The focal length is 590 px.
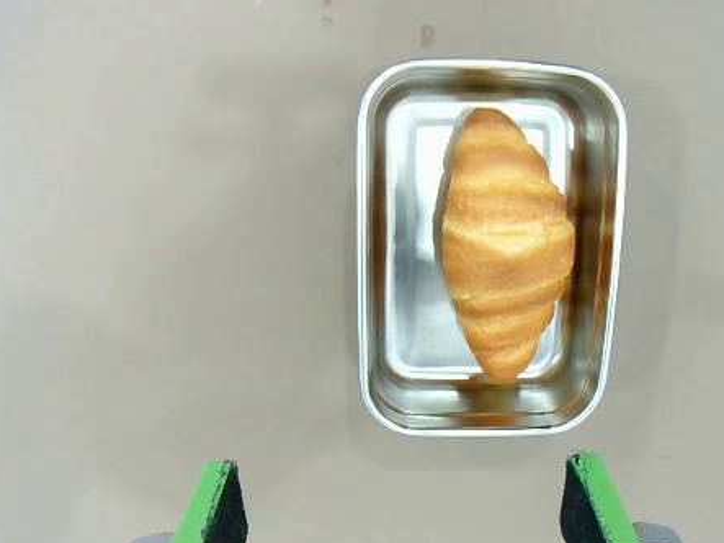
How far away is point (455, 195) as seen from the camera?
0.952 ft

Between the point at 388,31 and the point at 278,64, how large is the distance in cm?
6.2

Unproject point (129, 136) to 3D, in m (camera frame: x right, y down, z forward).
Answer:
(-0.136, -0.080, 0.324)

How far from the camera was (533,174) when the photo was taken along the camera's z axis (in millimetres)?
279

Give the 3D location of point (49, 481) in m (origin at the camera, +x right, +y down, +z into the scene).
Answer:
(-0.235, 0.153, 0.381)

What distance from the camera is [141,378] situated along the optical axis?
1.172 feet

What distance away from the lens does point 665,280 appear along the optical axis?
32.3 centimetres

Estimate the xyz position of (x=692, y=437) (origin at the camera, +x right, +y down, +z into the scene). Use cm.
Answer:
(22.1, 10.9, 34.4)

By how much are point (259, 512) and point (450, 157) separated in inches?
10.20

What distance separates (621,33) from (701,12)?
5.7cm

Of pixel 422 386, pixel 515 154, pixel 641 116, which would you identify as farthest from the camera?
pixel 422 386

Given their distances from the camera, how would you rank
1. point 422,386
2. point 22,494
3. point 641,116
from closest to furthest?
point 641,116 → point 422,386 → point 22,494

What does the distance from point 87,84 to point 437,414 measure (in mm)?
284

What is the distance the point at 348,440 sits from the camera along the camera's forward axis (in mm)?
357

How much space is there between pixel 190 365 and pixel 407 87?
20.7 cm

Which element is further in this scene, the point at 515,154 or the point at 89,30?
the point at 89,30

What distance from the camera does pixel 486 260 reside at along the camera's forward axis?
0.936 ft

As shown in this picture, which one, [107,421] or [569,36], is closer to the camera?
[569,36]

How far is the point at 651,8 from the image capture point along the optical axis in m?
0.29

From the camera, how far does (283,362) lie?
0.35m

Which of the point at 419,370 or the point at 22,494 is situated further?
the point at 22,494

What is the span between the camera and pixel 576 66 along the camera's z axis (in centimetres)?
30.0

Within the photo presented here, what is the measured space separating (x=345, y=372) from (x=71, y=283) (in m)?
0.18
